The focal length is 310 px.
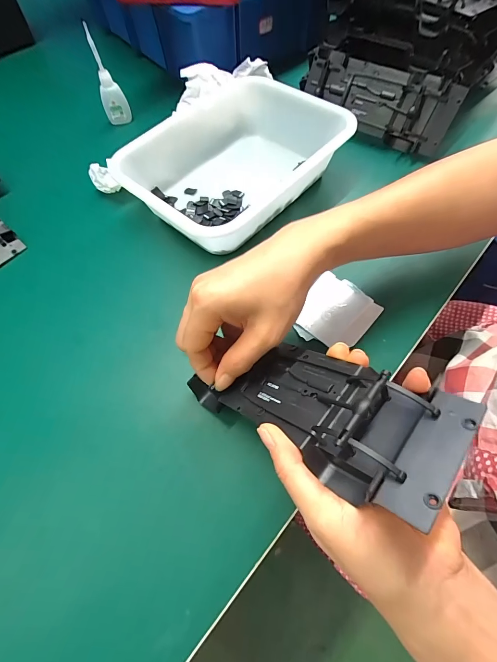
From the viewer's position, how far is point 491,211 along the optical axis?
0.249 meters

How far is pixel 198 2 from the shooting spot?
40.3 centimetres

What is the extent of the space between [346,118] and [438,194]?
18.7 cm

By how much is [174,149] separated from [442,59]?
1.106ft

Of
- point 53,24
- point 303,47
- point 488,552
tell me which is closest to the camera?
point 488,552

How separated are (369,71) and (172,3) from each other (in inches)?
10.79

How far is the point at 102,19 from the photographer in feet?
2.147

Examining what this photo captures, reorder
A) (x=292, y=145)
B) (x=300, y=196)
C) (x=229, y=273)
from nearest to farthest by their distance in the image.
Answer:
1. (x=229, y=273)
2. (x=300, y=196)
3. (x=292, y=145)

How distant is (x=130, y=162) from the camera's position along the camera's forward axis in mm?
353

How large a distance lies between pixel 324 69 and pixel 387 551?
0.520m

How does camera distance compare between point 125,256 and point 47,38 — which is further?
point 47,38

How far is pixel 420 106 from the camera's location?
14.61 inches

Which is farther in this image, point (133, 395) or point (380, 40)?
point (380, 40)

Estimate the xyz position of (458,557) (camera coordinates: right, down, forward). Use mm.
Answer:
(108, 116, 160)

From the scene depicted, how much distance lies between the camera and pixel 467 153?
25.2 centimetres

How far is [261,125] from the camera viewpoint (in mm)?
437

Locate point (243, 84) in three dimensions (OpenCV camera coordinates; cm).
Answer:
(-0.6, -32.2, 40.7)

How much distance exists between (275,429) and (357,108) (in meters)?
0.440

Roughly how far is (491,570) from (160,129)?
0.557 metres

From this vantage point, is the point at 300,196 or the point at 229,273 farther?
the point at 300,196

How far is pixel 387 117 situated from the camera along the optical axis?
0.399m

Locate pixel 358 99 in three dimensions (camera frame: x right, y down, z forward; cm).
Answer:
(14.4, -30.4, 40.9)

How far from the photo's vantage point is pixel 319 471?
175 millimetres
